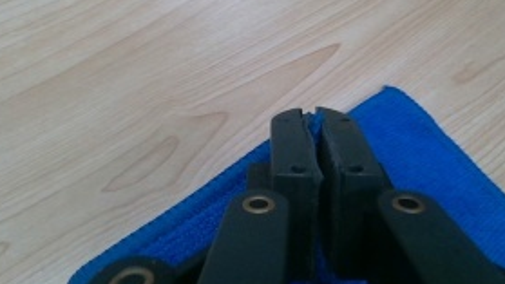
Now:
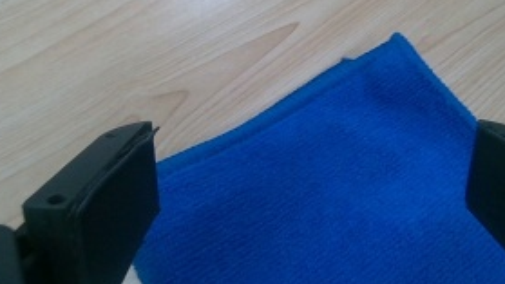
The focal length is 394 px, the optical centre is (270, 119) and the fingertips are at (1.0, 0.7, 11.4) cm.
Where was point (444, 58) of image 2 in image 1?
[490, 87]
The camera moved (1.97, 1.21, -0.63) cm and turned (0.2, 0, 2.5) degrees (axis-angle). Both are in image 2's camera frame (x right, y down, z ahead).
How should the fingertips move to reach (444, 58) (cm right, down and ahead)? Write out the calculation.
Match in image 1: (490, 87)
Lens distortion: small
Corrected for the turn = (490, 87) rotated by (-0.2, 0, -2.5) degrees = (488, 79)
Shift in x = 488 - 444 = 44 px
Pixels from centre = 488 - 270 = 218 px
Depth = (focal length * move right - pixels from centre * move ahead) / shift = (394 * 1.97 - 218 * (-0.63)) / 44 = (776.18 - (-137.34)) / 44 = 913.52 / 44 = 20.8 cm
Right of the camera = (x - centre x) * depth / focal length = (444 - 270) * 20.8 / 394 = 9.2 cm
Down from the camera = (y - centre y) * depth / focal length = (58 - 119) * 20.8 / 394 = -3.2 cm
Offset = (right, down, depth) - fingertips = (9.2, -3.2, 20.8) - (1.0, 0.7, 11.4) = (8.2, -3.9, 9.4) cm
Is that point where the fingertips would close? no
